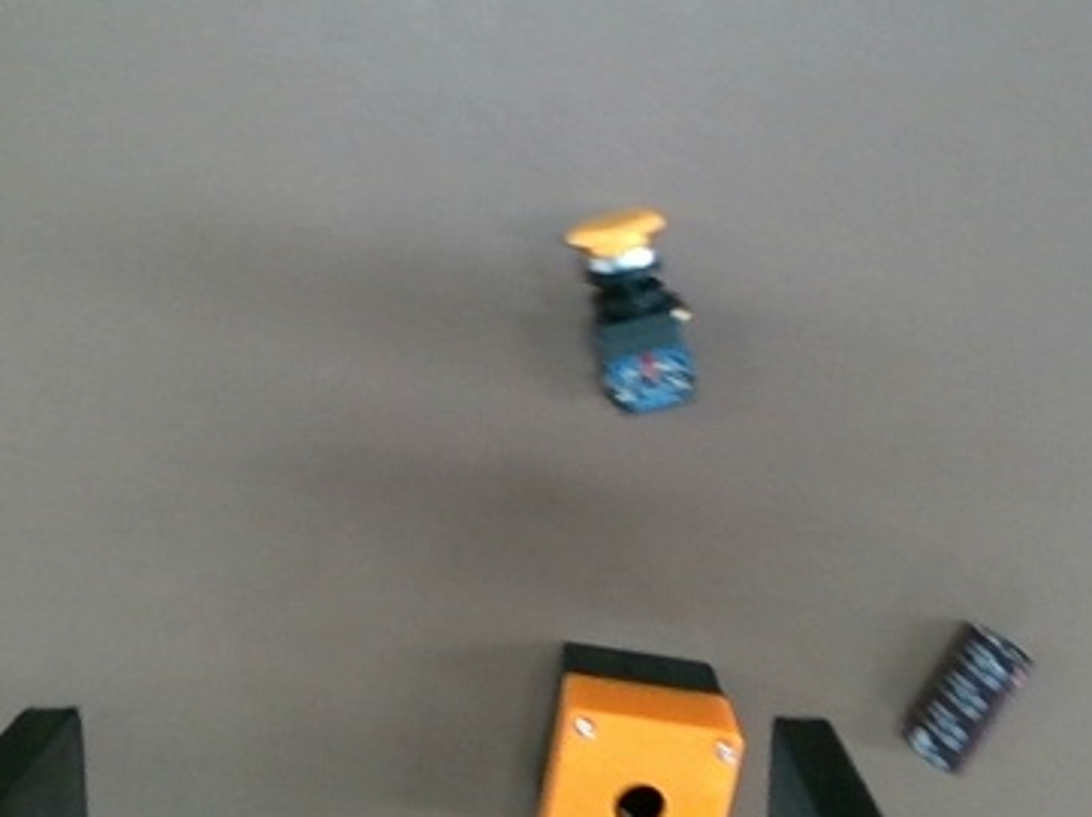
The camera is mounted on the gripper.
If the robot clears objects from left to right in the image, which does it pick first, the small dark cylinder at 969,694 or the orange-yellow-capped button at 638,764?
the orange-yellow-capped button

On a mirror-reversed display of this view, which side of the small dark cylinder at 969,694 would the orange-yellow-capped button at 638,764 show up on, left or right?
right

